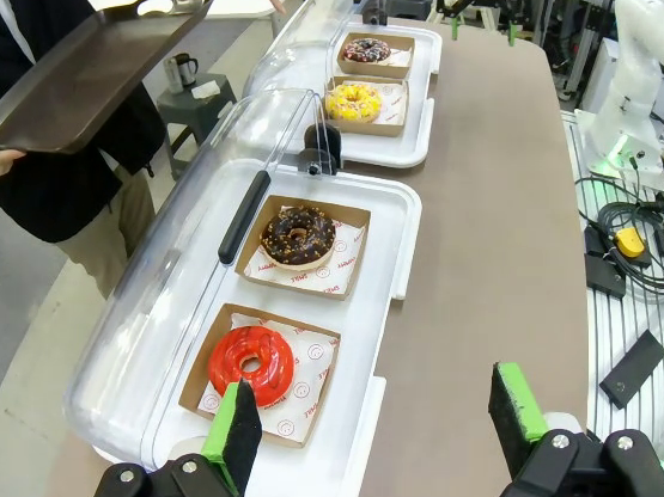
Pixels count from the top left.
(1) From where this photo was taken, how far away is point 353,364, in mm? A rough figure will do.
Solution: Approx. 464 mm
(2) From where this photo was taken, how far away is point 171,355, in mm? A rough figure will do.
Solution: Approx. 327 mm
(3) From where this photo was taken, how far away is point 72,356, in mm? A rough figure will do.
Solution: Approx. 1398 mm
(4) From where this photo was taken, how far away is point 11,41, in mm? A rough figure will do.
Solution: Approx. 483 mm
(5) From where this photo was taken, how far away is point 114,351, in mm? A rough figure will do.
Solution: Approx. 326 mm
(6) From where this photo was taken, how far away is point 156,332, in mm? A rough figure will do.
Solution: Approx. 334 mm
